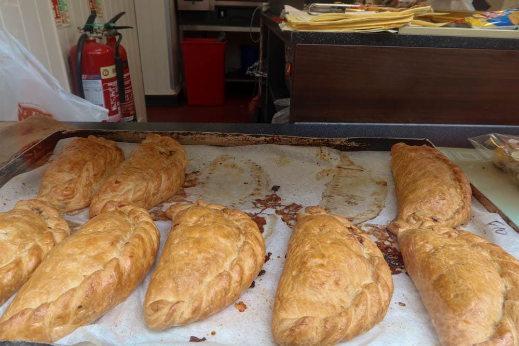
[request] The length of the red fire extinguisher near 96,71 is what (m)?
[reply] 0.44 m
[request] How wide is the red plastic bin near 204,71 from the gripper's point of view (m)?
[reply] 0.38 m
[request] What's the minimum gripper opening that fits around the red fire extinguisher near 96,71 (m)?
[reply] 0.18 m
